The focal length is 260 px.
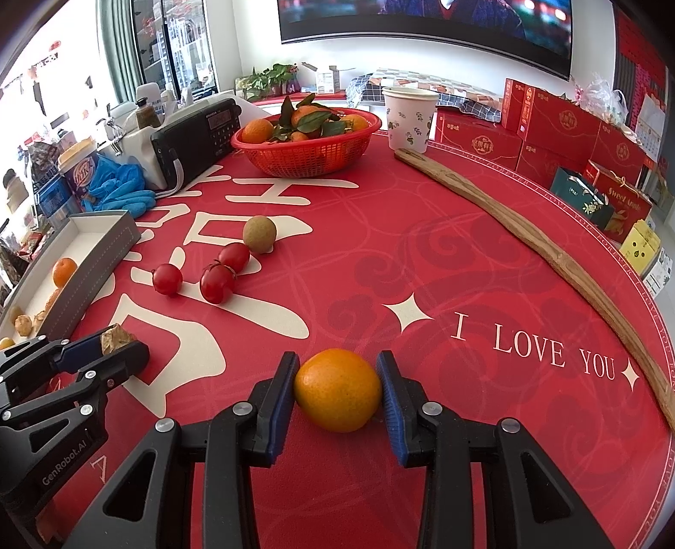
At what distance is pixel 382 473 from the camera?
9.0 centimetres

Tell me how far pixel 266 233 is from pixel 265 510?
0.167 metres

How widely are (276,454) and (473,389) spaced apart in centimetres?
10.0

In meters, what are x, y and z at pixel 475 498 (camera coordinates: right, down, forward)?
(0.063, 0.100, 0.075)

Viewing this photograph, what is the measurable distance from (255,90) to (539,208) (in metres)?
1.964

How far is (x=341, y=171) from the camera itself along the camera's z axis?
27.6 centimetres

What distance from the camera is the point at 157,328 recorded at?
0.148 meters

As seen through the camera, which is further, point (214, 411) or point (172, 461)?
point (214, 411)

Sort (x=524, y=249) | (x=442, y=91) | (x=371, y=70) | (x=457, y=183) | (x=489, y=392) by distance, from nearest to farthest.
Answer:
(x=489, y=392), (x=524, y=249), (x=457, y=183), (x=442, y=91), (x=371, y=70)

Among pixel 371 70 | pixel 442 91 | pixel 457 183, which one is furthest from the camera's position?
pixel 371 70

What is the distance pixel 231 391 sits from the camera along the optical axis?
12.0 cm

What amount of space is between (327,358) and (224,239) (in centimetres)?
15.4

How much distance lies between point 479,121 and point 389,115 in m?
1.155

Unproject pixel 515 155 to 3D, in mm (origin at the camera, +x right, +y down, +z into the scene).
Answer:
(848, -586, 964)

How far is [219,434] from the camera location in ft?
0.195

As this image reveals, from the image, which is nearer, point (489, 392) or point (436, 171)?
point (489, 392)

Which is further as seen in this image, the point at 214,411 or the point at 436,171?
the point at 436,171

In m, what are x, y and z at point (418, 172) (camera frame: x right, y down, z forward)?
(0.089, -0.115, 0.270)

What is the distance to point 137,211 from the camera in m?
0.251

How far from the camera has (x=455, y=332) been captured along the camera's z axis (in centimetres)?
13.6

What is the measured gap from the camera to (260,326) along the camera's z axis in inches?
5.77

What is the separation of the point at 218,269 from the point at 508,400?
18.1 centimetres

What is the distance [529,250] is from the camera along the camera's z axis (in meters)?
0.180
